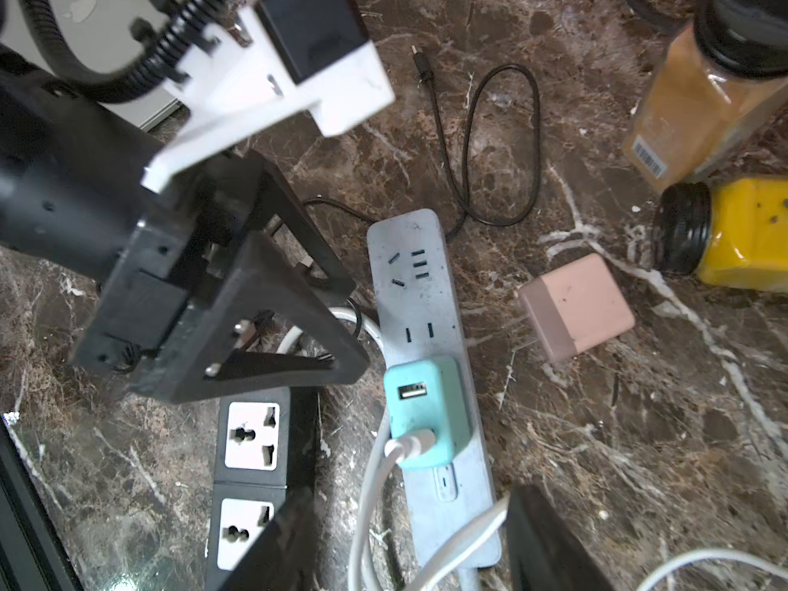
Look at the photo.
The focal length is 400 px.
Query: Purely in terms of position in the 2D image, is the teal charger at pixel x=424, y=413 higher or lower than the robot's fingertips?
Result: higher
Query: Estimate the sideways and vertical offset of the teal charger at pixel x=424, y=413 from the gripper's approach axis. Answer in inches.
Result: right 0.2 in, then down 1.3 in
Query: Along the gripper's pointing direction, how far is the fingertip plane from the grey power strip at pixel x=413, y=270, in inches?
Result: roughly 5.6 in
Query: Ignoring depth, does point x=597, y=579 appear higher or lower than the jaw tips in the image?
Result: lower
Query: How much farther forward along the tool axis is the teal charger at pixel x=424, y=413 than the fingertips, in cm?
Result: roughly 6.3 cm
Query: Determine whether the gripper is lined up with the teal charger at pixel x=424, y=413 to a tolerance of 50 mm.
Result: yes
